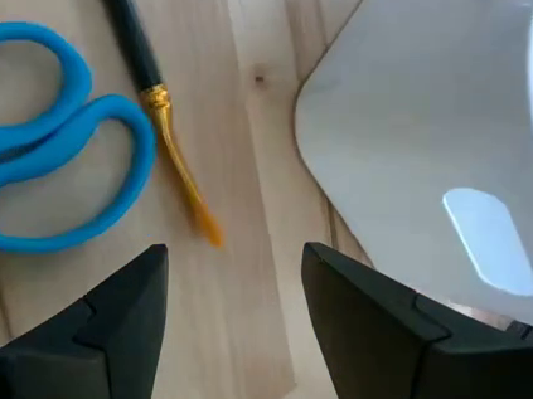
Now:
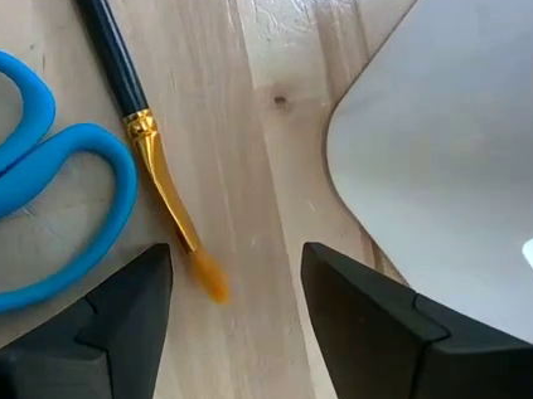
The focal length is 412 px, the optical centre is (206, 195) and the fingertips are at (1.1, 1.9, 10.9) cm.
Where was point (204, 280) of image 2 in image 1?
[205, 232]
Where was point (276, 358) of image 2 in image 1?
[256, 291]
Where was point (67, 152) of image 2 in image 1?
[98, 120]
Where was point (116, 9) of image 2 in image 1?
out of view
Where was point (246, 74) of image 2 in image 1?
[233, 55]
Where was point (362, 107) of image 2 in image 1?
[322, 87]
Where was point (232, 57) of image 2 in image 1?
[222, 40]
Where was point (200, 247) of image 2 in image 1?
[203, 203]
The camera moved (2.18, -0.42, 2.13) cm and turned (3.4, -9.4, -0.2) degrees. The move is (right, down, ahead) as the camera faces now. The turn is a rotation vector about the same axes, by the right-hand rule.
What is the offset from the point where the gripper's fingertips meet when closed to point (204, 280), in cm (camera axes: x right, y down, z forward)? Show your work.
Match in image 1: (205, 232)
Lens distortion: small
Without the rotation = (205, 232) rotated by (-3.4, 9.4, 0.2) degrees = (273, 258)
Parallax in x = 273 - 204 = 69 px
Pixels from centre = 273 - 206 = 67 px
Depth = (focal length * move right - pixels from centre * move ahead) / parallax = (412 * 2.18 - 67 * 2.13) / 69 = (898.16 - 142.71) / 69 = 755.45 / 69 = 10.9 cm
Right of the camera = (x - centre x) * depth / focal length = (204 - 206) * 10.9 / 412 = -0.1 cm
Down from the camera = (y - centre y) * depth / focal length = (280 - 195) * 10.9 / 412 = 2.2 cm
From the fingertips = (right, down, depth) - fingertips = (-0.1, 2.2, 10.9) - (1.1, 1.9, 10.9) = (-1.2, 0.3, 0.0) cm
Between the fingers? yes
